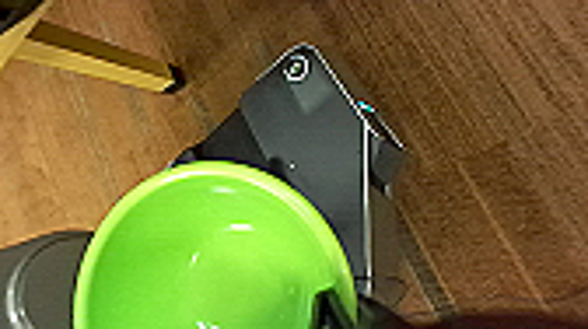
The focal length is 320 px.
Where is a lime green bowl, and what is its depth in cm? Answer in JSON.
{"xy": [215, 253], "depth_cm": 18.3}
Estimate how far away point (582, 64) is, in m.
0.685
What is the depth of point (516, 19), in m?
0.733
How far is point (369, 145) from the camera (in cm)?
59.9
